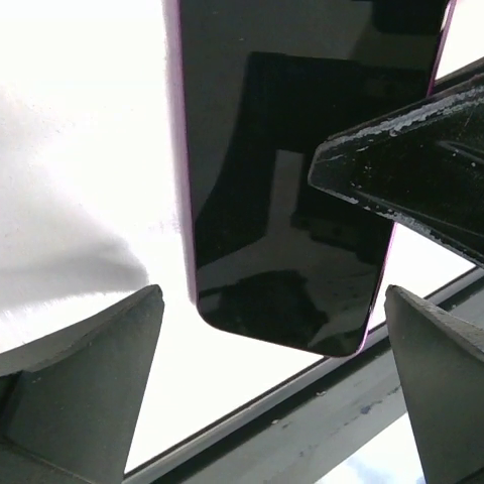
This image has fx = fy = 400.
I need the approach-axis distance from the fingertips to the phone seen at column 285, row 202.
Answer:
0.010 m.
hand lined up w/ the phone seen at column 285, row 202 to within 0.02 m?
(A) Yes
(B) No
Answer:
B
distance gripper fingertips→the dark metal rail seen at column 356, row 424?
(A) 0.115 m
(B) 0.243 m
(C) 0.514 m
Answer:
B
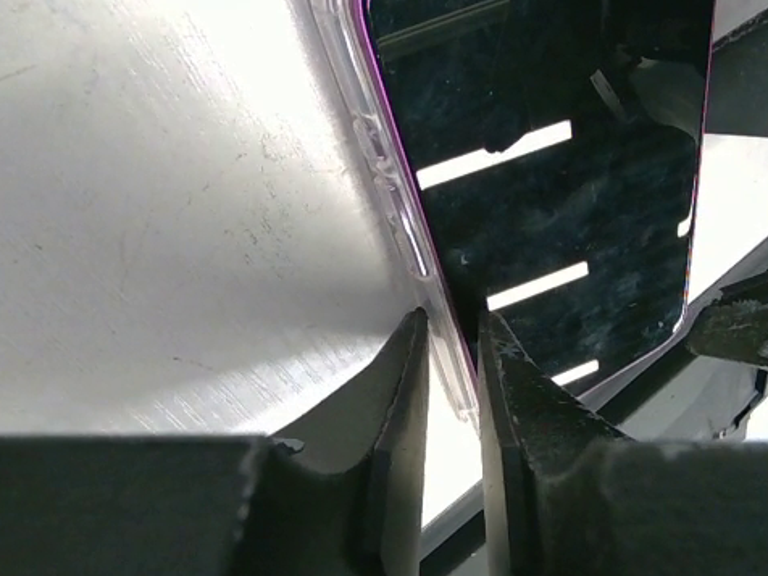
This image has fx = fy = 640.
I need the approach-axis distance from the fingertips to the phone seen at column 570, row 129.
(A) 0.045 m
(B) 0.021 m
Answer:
B
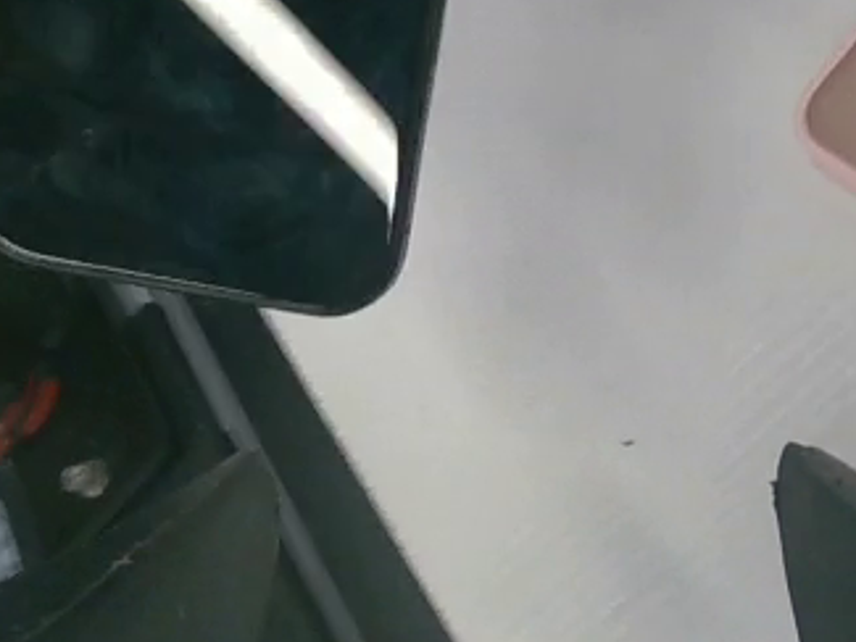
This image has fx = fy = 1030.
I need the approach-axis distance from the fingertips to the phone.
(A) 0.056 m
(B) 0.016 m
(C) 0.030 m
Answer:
A
